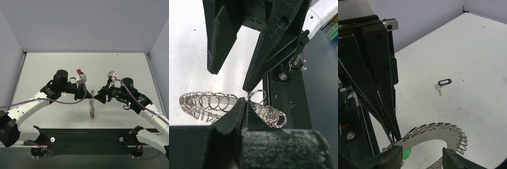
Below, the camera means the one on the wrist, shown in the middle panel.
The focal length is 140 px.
| the spot at pixel (240, 12) distance to camera (centimetres) | 15.7 |
| camera-nearest of the spot at pixel (229, 129) and the spot at pixel (178, 47) | spot at pixel (229, 129) |
| straight-line distance the spot at pixel (203, 63) to the spot at pixel (240, 12) (centimetres) | 29.8 |
| the spot at pixel (173, 83)/the spot at pixel (274, 69) farther from lens | spot at pixel (274, 69) |
| depth of the spot at pixel (198, 63) (centimetres) | 41.4 |
| d(the spot at pixel (274, 69), the spot at pixel (178, 47)) (centimetres) | 31.8 |
| the spot at pixel (203, 63) depth estimate (centimetres) | 42.0 |
